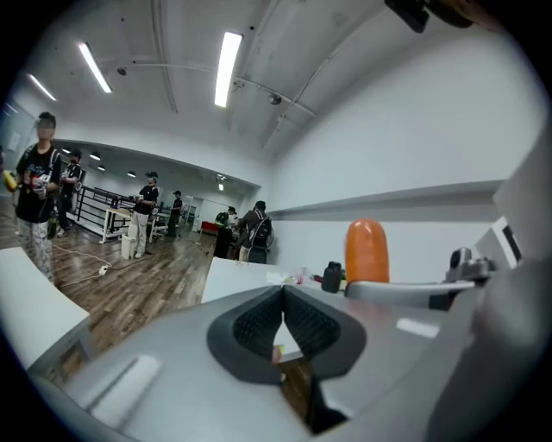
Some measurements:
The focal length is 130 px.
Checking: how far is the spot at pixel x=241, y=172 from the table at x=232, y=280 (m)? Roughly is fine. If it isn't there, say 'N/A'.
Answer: 2.5
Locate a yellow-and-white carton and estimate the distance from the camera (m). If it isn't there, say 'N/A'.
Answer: N/A
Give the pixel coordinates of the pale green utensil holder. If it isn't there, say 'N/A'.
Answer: N/A
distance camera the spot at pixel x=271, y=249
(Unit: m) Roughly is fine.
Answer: 2.4
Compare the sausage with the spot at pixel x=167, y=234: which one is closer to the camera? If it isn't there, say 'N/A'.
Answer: sausage
